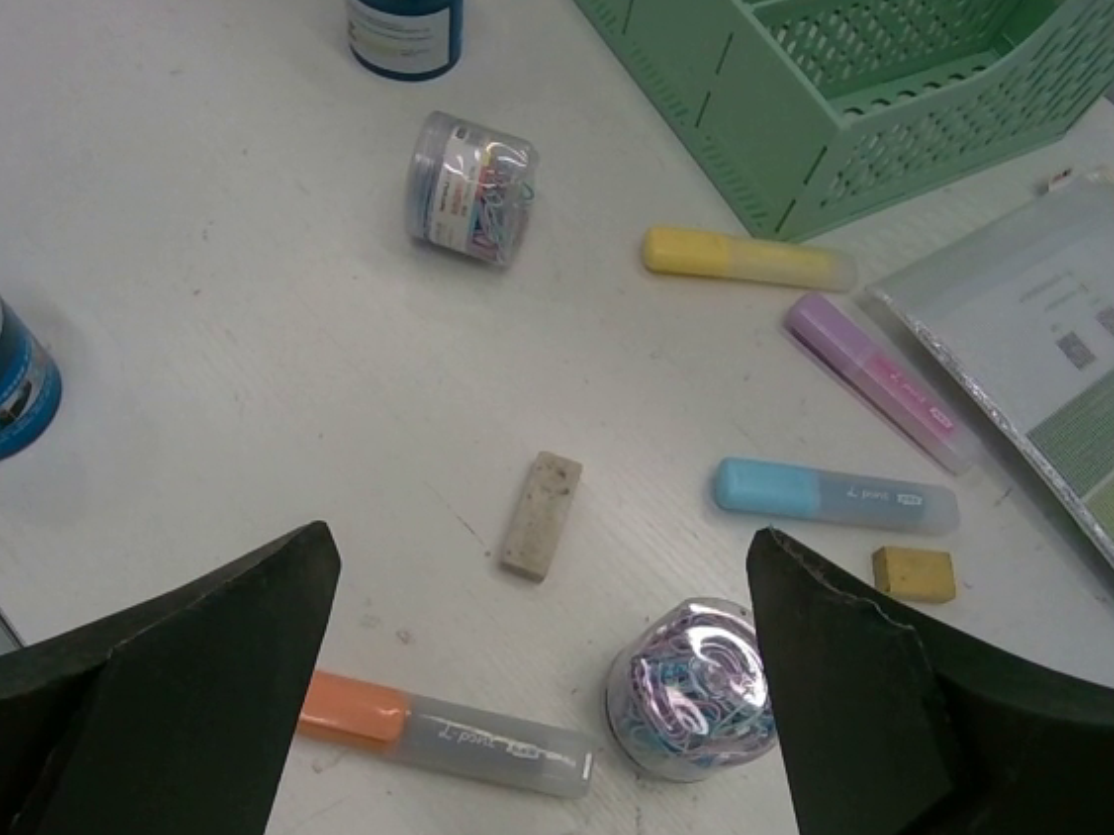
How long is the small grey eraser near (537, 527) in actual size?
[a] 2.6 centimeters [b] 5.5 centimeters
[b]
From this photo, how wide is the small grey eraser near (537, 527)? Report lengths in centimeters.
2.0 centimeters.
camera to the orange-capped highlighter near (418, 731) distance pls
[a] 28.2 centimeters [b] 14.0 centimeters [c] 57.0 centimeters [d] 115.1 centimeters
[a]
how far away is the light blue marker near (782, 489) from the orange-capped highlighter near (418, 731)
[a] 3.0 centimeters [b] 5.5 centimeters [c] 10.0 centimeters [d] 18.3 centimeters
[d]
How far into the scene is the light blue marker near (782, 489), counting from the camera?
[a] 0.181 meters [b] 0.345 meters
[b]
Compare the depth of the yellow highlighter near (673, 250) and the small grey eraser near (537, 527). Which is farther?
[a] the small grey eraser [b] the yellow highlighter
[b]
